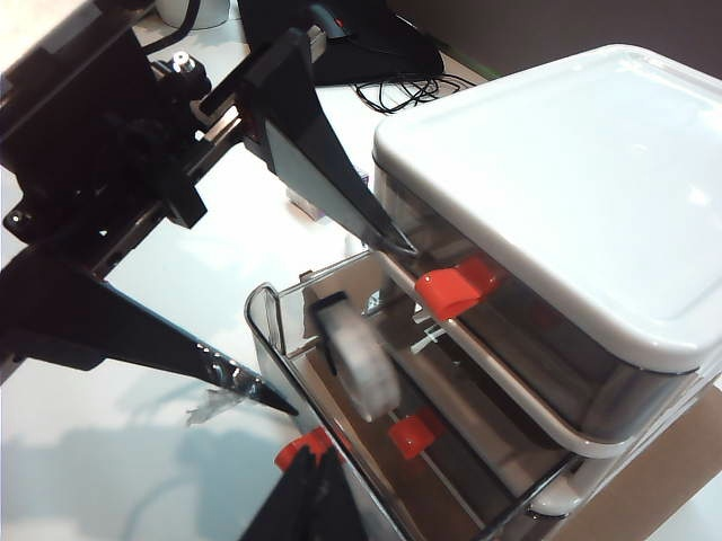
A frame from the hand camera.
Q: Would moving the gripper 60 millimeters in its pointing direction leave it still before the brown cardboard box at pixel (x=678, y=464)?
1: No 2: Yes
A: 2
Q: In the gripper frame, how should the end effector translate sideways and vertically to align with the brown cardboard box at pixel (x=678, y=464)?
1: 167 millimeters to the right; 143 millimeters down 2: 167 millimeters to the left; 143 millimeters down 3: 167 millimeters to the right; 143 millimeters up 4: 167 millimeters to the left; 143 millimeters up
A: 1
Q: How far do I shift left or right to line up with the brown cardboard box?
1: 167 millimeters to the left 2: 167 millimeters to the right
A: 2
